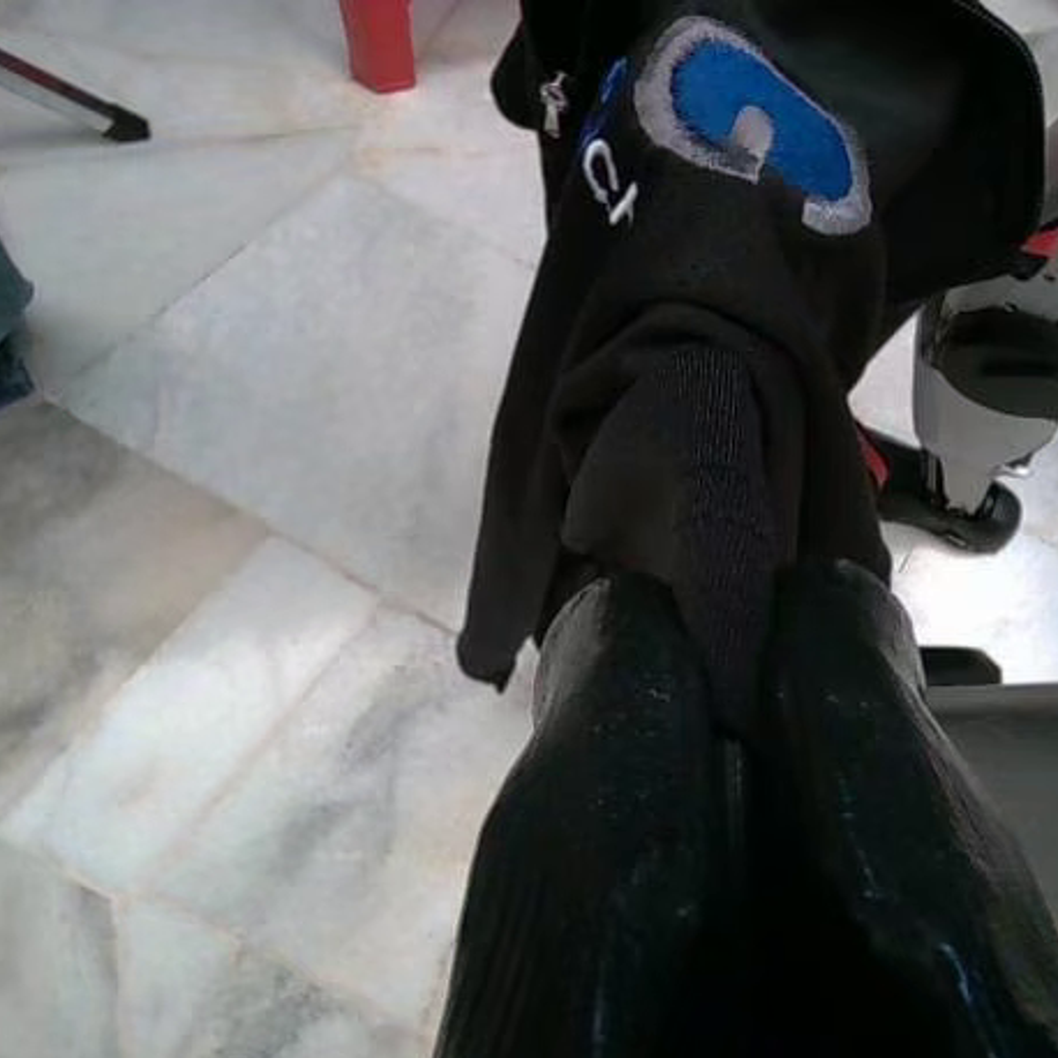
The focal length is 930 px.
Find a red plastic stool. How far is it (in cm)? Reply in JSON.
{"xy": [382, 45], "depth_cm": 80.8}
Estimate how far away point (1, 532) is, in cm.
72.7
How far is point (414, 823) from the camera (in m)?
0.695
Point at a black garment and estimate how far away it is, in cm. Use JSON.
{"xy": [673, 440], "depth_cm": 9.6}
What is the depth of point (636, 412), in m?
0.102
